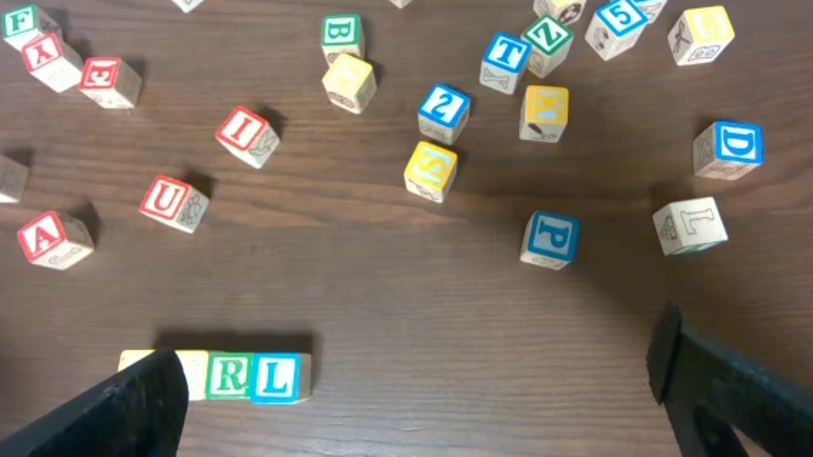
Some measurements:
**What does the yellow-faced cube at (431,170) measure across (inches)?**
approximately 1.3 in

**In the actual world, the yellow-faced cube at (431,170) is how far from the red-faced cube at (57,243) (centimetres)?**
approximately 27.3 cm

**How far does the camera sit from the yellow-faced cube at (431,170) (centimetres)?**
approximately 32.6 cm

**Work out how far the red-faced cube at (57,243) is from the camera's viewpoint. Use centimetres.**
approximately 33.0 cm

